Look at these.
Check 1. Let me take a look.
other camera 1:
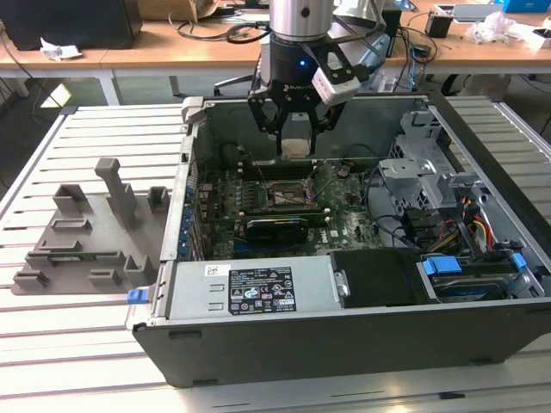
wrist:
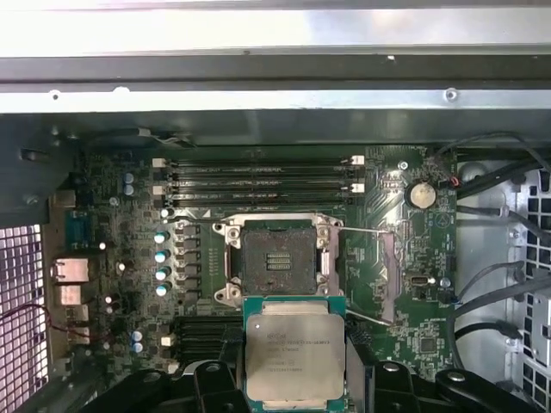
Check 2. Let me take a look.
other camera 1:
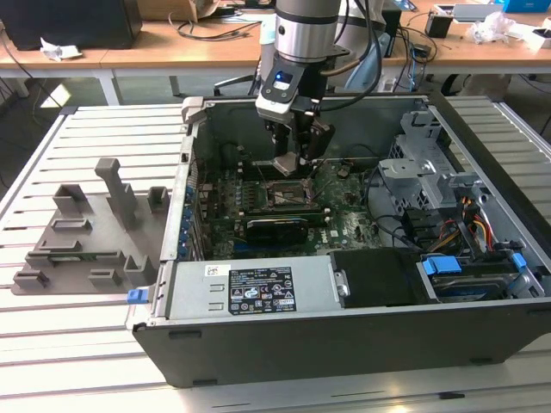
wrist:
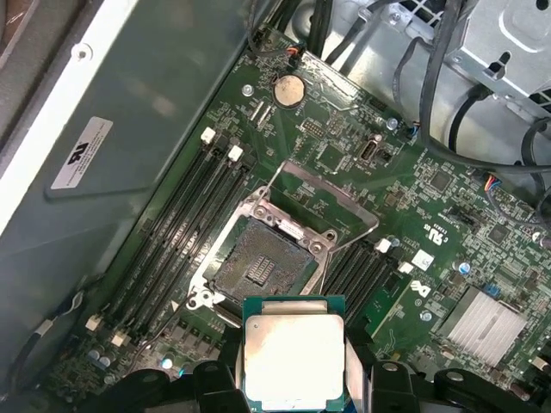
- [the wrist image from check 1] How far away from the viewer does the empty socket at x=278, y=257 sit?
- 10.7 inches
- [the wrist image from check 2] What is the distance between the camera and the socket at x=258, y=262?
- 9.5 inches
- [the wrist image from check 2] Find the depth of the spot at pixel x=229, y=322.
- 9.4 inches
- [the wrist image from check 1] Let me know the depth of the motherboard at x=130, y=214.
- 10.7 inches
